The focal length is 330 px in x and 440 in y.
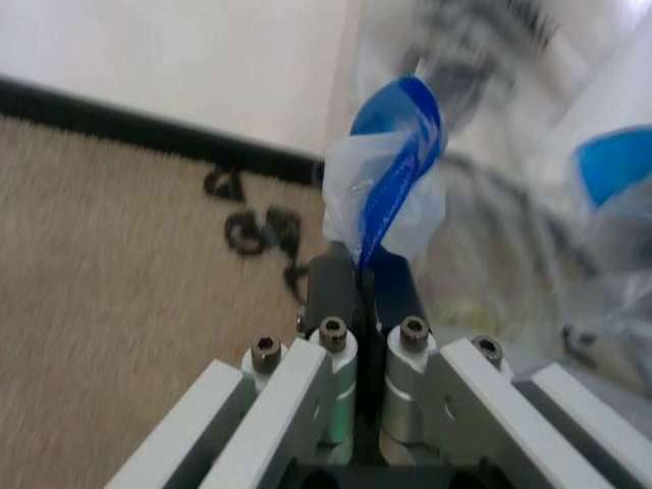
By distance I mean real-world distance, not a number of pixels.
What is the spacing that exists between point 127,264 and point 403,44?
39.4 cm

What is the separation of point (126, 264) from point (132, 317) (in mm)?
58

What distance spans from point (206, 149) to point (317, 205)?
0.19 metres

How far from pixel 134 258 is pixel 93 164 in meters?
0.14

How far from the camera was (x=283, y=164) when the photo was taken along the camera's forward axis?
0.55 m

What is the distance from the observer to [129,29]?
0.40 m

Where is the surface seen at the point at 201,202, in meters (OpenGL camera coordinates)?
(-0.188, 0.050, -0.501)

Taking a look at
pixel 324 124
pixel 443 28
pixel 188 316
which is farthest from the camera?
pixel 324 124

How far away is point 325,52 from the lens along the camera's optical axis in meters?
0.43

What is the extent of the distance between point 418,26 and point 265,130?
0.804ft

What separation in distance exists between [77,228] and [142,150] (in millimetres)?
130

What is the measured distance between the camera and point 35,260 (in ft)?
1.29

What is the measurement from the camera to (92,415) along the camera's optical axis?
1.132ft

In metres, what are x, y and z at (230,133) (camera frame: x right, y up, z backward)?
(-0.143, 0.128, -0.502)

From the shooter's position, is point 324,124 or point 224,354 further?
point 324,124

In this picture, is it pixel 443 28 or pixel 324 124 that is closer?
pixel 443 28

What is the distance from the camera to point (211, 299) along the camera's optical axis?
0.44m

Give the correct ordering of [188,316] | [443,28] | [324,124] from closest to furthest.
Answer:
[443,28] < [188,316] < [324,124]

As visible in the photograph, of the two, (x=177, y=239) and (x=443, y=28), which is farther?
(x=177, y=239)

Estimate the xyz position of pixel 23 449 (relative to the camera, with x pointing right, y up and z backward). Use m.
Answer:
(-0.289, -0.146, -0.316)

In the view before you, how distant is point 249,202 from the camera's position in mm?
527

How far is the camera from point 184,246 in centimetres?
46.3

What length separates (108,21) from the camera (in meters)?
0.39
